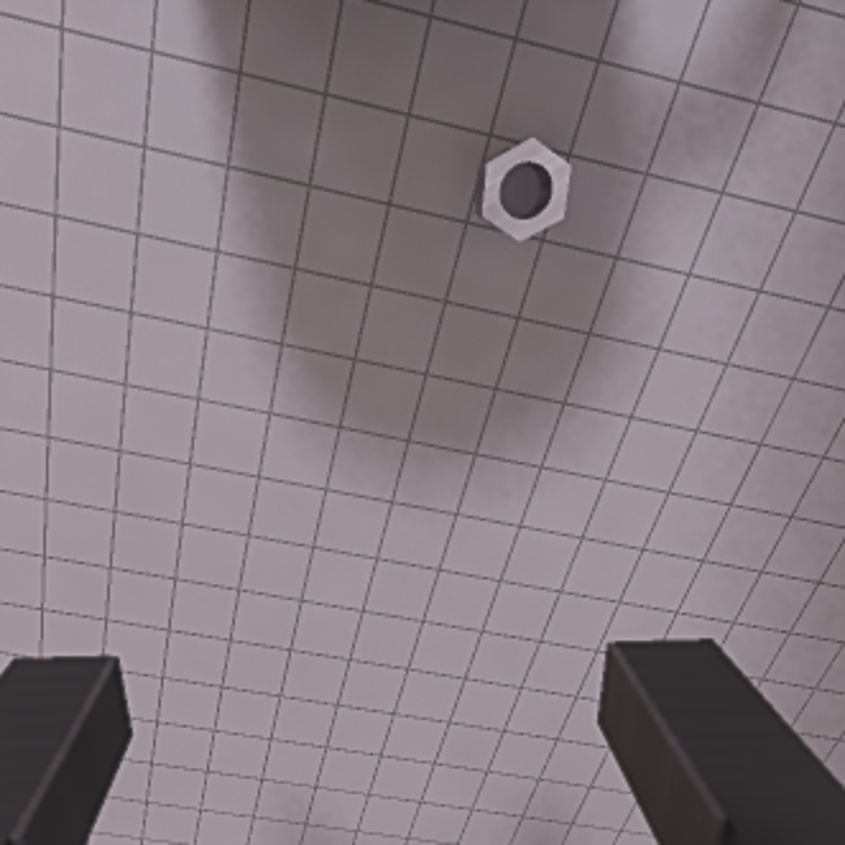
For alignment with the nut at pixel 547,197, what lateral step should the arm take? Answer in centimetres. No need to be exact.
right by 4 cm
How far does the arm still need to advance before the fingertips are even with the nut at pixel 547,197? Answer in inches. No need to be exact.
3 in
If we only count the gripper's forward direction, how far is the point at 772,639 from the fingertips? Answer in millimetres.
102 mm
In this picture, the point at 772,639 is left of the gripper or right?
right
